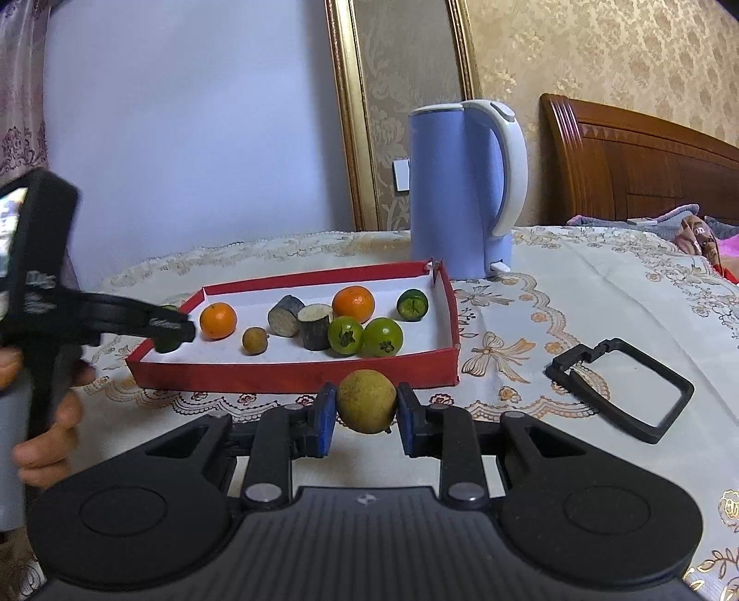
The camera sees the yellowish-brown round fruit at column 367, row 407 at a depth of one hundred twenty-four millimetres.
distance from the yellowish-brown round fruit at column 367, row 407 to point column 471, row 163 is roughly three hundred sixty-four millimetres
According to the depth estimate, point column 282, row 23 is seven hundred ninety-three millimetres from the camera.
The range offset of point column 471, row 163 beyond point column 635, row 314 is eighty-seven millimetres.
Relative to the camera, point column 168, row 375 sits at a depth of two hundred eighty millimetres.
